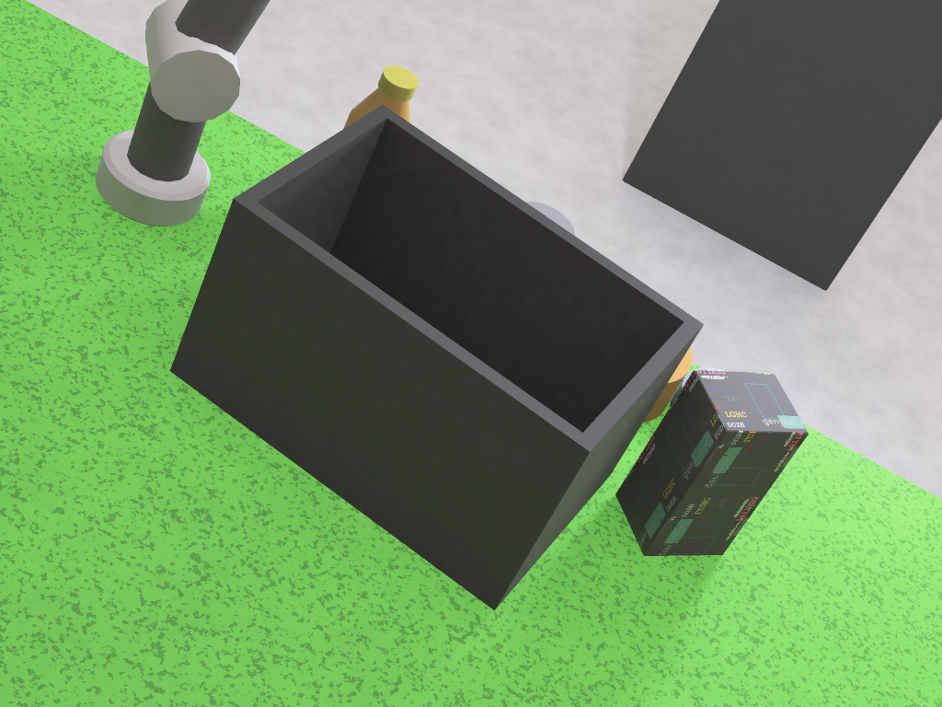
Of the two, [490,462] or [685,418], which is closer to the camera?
[490,462]

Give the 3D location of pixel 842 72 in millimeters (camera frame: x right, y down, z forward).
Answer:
(686, -520, 3272)

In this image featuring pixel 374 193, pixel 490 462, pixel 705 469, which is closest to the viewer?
pixel 490 462

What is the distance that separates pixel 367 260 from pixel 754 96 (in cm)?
206.7

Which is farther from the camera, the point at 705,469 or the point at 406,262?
the point at 406,262

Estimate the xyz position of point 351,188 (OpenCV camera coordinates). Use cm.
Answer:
(-9.3, -12.9, 138.5)

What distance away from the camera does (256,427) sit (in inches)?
51.13

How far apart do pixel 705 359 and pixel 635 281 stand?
191.8 centimetres

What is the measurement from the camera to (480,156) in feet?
11.227

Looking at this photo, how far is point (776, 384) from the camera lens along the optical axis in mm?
1338

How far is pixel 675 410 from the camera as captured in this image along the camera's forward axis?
1332mm

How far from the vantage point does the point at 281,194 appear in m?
1.254

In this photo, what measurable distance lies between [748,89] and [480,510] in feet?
7.441

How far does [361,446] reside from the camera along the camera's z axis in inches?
49.46

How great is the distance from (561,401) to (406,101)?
10.69 inches

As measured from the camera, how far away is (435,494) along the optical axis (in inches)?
48.89

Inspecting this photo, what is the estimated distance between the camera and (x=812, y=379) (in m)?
3.293

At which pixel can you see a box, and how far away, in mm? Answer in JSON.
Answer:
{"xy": [710, 463], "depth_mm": 1298}
